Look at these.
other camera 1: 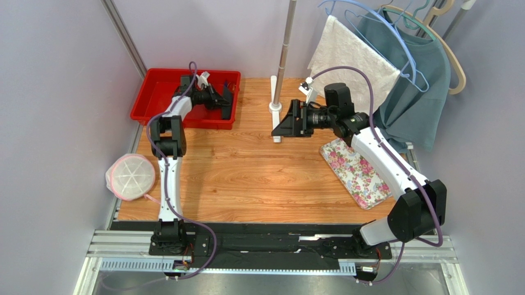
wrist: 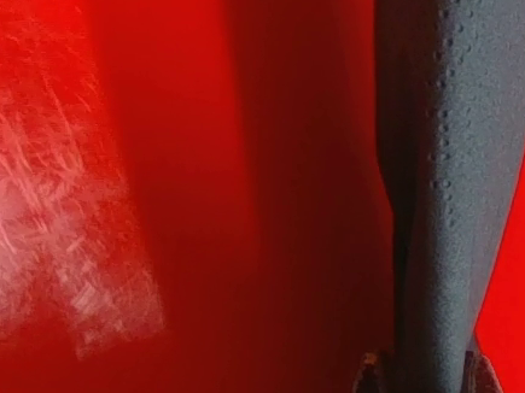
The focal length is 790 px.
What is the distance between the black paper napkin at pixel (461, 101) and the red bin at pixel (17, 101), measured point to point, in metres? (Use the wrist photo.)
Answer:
0.056 m
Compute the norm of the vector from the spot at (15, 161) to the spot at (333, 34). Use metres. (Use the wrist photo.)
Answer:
0.061 m
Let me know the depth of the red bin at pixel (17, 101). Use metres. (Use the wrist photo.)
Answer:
0.107 m
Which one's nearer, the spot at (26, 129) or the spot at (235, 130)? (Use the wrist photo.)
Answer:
the spot at (26, 129)
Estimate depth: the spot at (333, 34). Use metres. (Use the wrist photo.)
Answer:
0.142 m
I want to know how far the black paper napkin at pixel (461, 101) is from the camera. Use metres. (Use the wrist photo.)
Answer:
0.103 m
